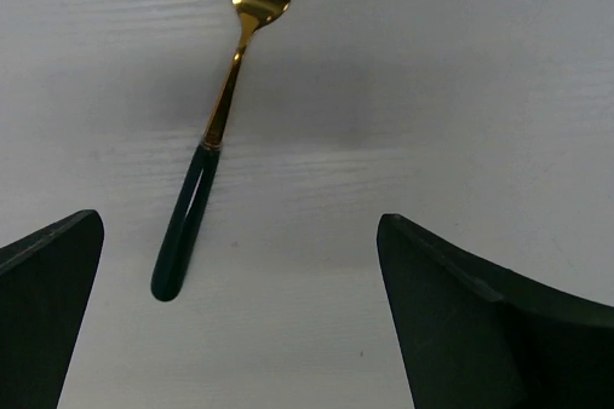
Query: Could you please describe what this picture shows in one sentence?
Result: A gold-coloured utensil with a dark green handle lies on a pale surface between two dark gripper fingers, with its head partly cut off at the top of the picture.
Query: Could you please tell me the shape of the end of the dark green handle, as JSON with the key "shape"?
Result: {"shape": "rounded"}
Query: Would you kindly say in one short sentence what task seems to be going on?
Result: The gripper seems to be getting ready to pick up a utensil.
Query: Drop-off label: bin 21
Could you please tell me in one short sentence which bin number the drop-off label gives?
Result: The drop-off label gives bin 21.
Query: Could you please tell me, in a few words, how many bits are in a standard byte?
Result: Eight bits.
